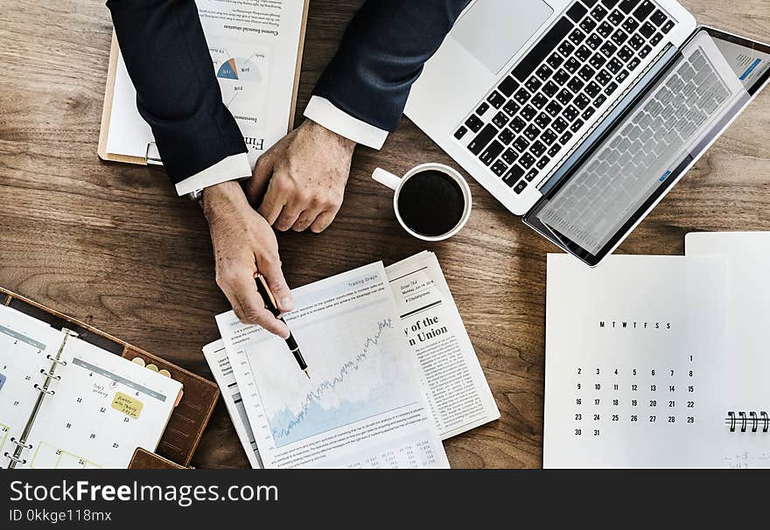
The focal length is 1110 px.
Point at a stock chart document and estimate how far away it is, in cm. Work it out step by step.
Pixel: (339, 383)
Opposite edges: (231, 311), (420, 467)
Apparent span = sqrt((420 - 231)**2 + (467 - 311)**2) = 245 px
Actual span ~ 28.4 cm
Distance from the camera = focal length * actual span / apparent span = 1110 * 28.4 / 245 = 128.7 cm
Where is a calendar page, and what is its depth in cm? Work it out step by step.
Pixel: (634, 361)
Opposite edges: (620, 466), (648, 256)
Apparent span = sqrt((648 - 620)**2 + (466 - 256)**2) = 212 px
Actual span ~ 24.7 cm
Distance from the camera = focal length * actual span / apparent span = 1110 * 24.7 / 212 = 129.3 cm
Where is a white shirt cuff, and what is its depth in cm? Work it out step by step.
Pixel: (344, 123)
Opposite edges: (307, 104), (383, 142)
Apparent span = sqrt((383 - 307)**2 + (142 - 104)**2) = 85 px
Actual span ~ 9.6 cm
Distance from the camera = focal length * actual span / apparent span = 1110 * 9.6 / 85 = 125.4 cm
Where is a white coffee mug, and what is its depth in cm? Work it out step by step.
Pixel: (413, 171)
Opposite edges: (374, 171), (470, 215)
Apparent span = sqrt((470 - 374)**2 + (215 - 171)**2) = 106 px
Actual span ~ 12.0 cm
Distance from the camera = focal length * actual span / apparent span = 1110 * 12.0 / 106 = 125.7 cm
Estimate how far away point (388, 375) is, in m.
1.28
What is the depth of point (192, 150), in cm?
122.5
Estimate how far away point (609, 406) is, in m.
1.29
